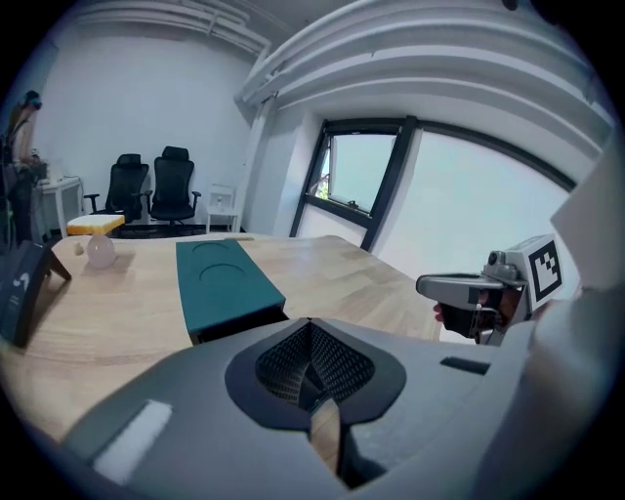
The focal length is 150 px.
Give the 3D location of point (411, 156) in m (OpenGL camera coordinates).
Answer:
(0.775, 0.711, -0.914)

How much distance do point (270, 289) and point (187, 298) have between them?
132mm

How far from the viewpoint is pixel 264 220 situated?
1.830 metres

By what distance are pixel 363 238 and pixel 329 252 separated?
1.896 ft

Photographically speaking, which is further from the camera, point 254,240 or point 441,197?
point 441,197

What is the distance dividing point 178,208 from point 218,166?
33.66 inches

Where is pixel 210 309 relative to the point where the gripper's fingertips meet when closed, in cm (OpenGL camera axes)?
(-14.7, -3.1, -6.0)

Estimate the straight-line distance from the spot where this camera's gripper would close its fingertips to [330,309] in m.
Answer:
0.256

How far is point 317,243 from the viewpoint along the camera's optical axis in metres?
0.771

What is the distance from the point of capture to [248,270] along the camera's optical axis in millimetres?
275

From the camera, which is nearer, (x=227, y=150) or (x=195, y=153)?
(x=195, y=153)

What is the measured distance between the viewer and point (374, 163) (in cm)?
124.6

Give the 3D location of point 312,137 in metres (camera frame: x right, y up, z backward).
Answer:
(0.009, 1.214, -1.395)

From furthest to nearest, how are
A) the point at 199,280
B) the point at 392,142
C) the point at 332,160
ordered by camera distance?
1. the point at 332,160
2. the point at 392,142
3. the point at 199,280

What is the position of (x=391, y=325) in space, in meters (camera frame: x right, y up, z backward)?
(0.209, -0.207, -0.336)

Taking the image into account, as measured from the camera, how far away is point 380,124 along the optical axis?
0.976 meters

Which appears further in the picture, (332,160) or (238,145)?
(238,145)

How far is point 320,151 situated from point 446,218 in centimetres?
139.6

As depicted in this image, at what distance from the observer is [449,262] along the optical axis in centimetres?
81.8

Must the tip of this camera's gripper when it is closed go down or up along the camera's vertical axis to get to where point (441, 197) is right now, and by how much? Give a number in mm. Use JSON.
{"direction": "up", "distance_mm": 410}

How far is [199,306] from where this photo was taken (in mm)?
166

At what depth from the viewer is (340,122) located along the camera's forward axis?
1249 mm

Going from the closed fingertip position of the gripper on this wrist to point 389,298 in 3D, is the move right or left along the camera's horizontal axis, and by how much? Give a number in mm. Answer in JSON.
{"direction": "right", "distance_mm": 258}

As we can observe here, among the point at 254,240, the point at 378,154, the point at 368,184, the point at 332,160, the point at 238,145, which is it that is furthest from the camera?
the point at 238,145

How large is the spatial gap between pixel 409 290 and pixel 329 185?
157.9 centimetres

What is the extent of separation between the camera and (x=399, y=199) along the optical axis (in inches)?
40.84

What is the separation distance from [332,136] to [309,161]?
38.8 centimetres
